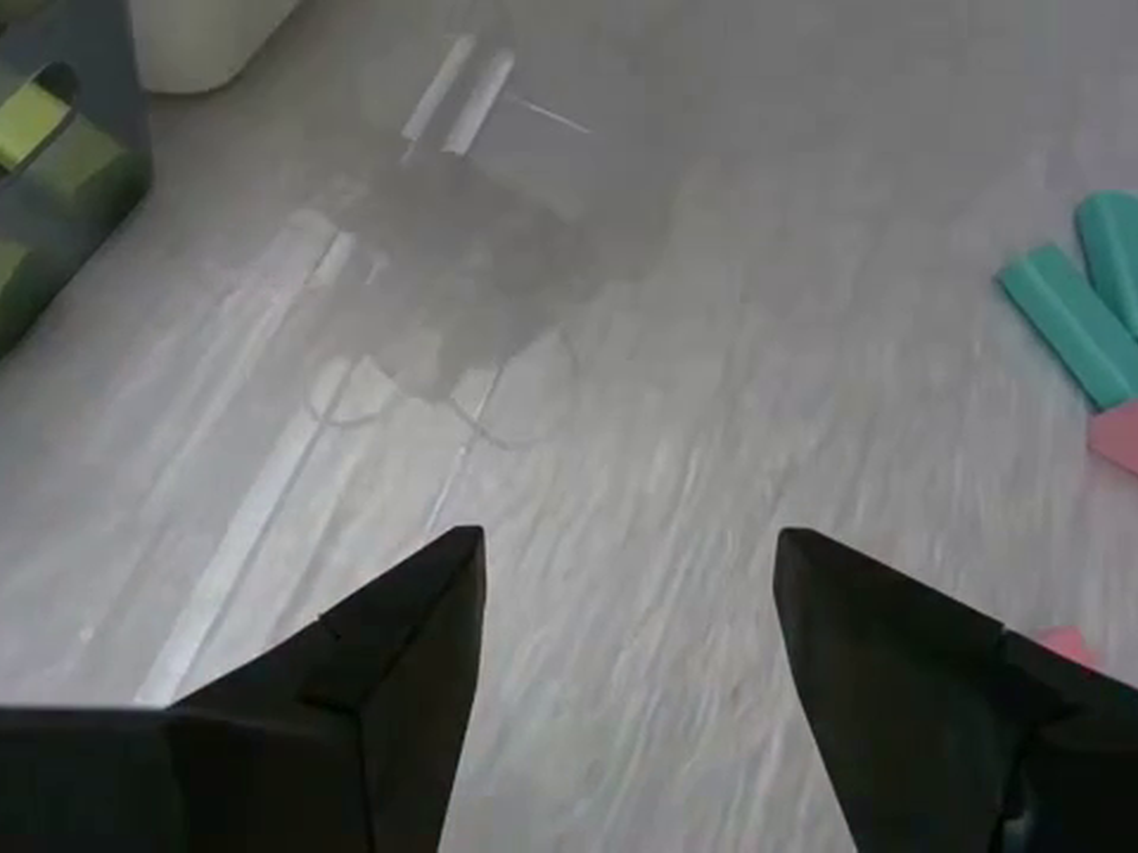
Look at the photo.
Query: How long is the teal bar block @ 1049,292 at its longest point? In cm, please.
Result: 6.6 centimetres
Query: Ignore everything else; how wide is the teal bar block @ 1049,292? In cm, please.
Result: 2.5 centimetres
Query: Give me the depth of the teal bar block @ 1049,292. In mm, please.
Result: 295 millimetres
